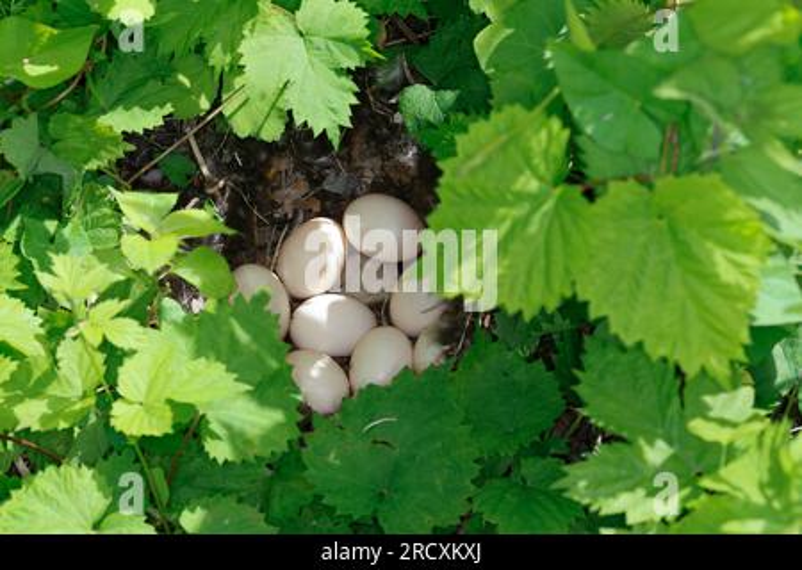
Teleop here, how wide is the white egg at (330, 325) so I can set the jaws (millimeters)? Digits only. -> 44
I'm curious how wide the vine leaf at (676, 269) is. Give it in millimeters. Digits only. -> 115
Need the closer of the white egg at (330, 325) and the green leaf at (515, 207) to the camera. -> green leaf
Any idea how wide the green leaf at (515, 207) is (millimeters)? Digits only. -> 110
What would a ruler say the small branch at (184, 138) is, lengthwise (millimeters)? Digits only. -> 107
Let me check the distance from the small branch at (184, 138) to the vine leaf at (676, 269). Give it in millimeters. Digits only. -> 445
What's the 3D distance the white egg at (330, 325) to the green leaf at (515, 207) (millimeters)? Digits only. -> 297
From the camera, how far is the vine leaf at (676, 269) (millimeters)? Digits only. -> 892
